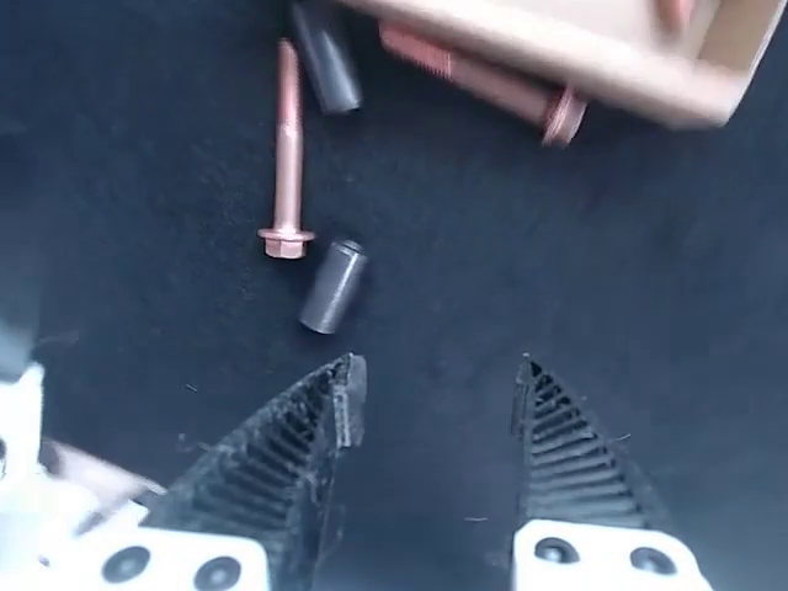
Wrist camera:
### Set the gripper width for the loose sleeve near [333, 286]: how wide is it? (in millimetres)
Probably around 17 mm.

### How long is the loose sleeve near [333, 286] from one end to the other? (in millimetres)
39 mm or so.

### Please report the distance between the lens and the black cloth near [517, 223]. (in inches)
It's about 8.7 in away.

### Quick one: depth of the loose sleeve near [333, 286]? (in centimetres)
The depth is 21.8 cm.

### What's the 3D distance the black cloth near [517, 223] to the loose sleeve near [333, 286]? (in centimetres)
Best guess: 7.7 cm.

